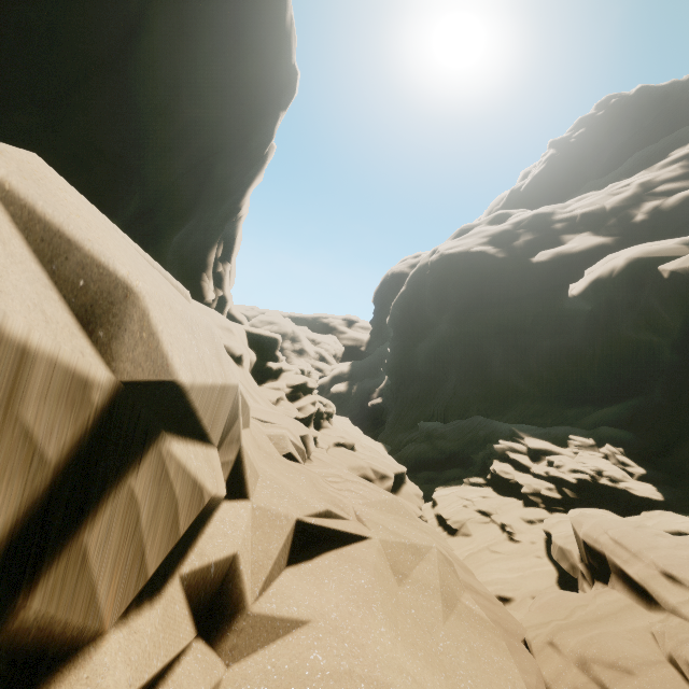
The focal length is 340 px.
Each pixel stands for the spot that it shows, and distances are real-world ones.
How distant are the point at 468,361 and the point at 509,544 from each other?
25.8 metres

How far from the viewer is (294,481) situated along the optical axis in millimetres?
3340

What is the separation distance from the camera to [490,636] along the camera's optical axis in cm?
297

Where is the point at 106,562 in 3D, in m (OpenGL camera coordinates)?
(-0.65, -0.59, -0.94)

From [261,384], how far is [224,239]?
1894 centimetres

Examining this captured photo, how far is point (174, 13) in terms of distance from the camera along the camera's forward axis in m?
13.2

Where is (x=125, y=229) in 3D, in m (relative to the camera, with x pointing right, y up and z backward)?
(-10.49, 5.49, -16.50)

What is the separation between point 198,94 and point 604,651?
2283 centimetres

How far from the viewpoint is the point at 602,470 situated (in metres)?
16.8

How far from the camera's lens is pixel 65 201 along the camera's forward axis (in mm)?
907

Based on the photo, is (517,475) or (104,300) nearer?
(104,300)

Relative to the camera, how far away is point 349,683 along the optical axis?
66.7 inches

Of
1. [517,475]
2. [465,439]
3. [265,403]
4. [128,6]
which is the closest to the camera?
[265,403]

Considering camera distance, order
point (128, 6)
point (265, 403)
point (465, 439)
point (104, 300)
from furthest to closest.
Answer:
point (465, 439), point (128, 6), point (265, 403), point (104, 300)

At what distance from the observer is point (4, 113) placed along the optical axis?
12.0m

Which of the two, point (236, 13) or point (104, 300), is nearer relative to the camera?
point (104, 300)

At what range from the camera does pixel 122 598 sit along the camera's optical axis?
1039 mm

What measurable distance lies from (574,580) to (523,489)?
5.32 m

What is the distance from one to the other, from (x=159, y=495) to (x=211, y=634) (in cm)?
108

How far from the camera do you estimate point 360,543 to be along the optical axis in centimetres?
302

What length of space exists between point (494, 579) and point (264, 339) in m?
12.1

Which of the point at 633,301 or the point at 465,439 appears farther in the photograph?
the point at 465,439

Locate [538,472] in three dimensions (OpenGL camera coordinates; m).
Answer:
(10.08, -6.62, -17.88)
